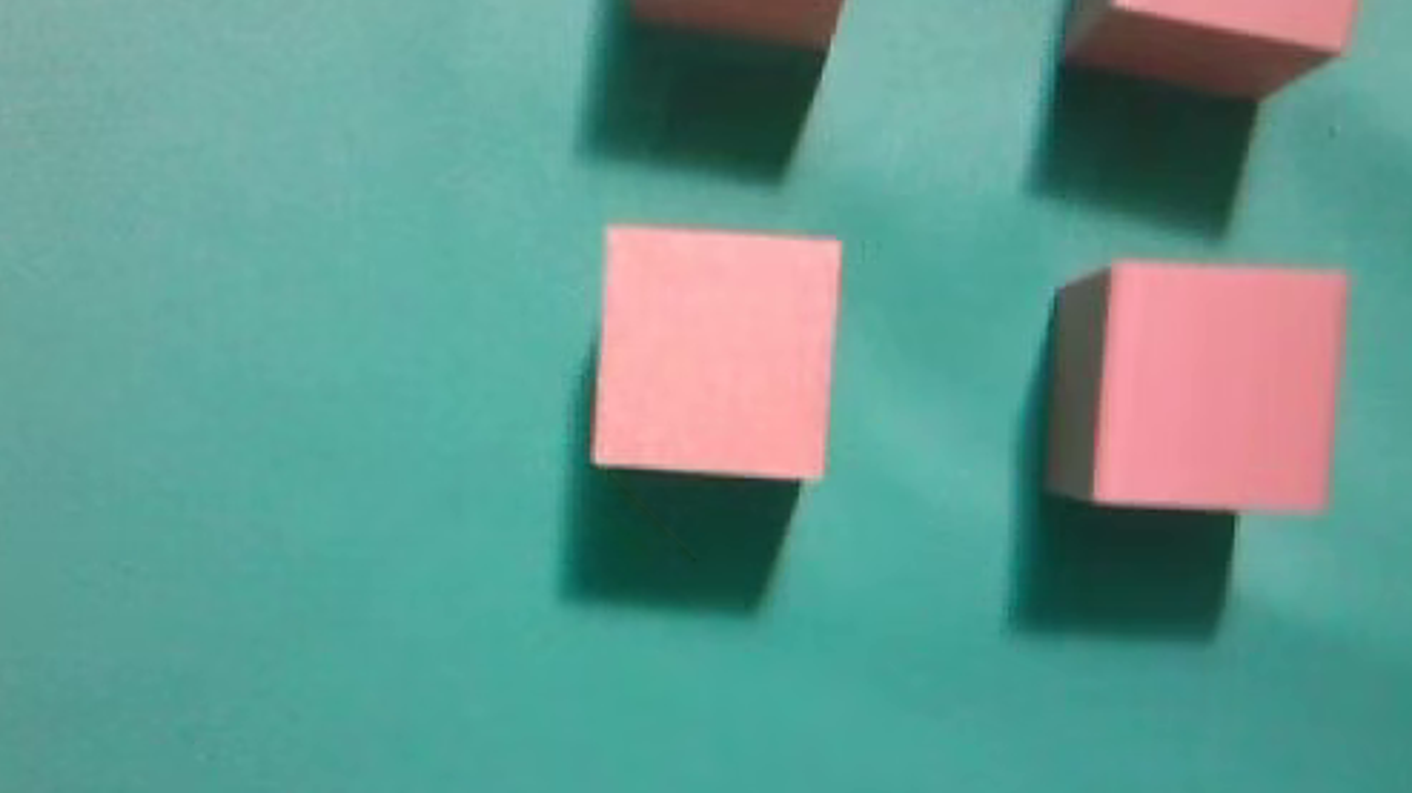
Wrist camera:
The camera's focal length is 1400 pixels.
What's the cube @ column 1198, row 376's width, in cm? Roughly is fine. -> ~4 cm
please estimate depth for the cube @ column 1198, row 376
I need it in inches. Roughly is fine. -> ~7 in
